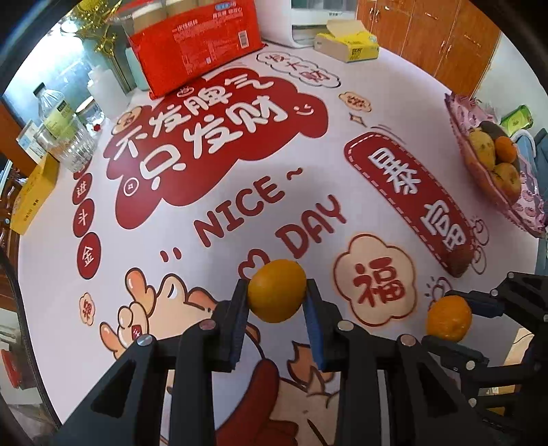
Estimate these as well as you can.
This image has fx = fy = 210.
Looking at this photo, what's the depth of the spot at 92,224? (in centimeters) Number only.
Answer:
20.4
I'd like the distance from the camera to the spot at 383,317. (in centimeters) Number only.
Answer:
15.6
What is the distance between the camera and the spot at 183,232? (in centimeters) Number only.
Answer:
19.3
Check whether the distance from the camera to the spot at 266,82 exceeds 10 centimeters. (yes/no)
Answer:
yes
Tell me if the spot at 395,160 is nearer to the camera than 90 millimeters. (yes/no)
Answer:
no
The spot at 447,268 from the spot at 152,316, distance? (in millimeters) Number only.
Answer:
304
